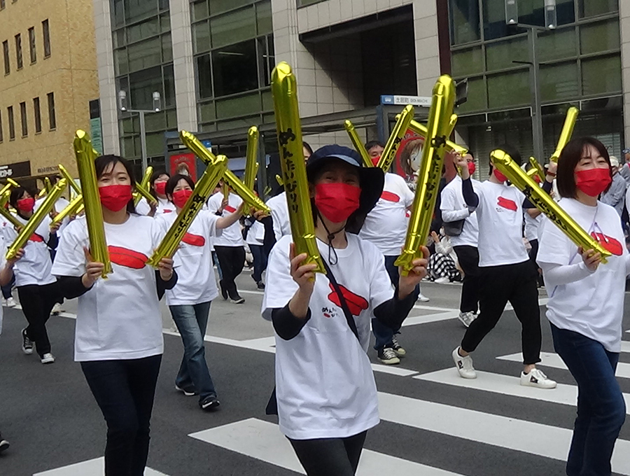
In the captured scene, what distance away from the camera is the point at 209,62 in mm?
29531

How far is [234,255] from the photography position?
12.5m

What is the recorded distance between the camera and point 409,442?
5.35m

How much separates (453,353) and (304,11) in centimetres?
2030

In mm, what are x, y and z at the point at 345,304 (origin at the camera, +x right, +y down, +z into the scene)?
(107, 232, 3021)

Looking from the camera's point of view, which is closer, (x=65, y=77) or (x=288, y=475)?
(x=288, y=475)

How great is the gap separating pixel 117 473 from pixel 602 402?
2241mm

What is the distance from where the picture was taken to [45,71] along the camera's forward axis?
40.2 meters

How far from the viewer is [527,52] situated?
20031 mm

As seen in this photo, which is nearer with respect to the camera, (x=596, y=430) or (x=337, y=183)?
(x=337, y=183)

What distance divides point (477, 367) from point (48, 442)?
3.55m

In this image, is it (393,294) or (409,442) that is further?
(409,442)

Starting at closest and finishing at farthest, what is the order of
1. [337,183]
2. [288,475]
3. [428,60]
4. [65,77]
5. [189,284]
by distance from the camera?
[337,183] → [288,475] → [189,284] → [428,60] → [65,77]

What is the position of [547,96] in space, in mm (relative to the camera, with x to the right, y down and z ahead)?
(5346, -3266, 19891)

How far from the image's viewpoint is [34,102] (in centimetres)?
4159

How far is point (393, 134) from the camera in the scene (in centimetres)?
577

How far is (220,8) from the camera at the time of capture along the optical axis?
2900cm

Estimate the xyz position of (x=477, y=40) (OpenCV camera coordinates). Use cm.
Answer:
(396, -481, 2109)

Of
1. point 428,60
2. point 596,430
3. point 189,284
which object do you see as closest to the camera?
point 596,430

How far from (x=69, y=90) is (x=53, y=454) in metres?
35.6

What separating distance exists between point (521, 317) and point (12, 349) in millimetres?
5882

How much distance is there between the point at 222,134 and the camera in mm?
21844

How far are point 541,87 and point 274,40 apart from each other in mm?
9790
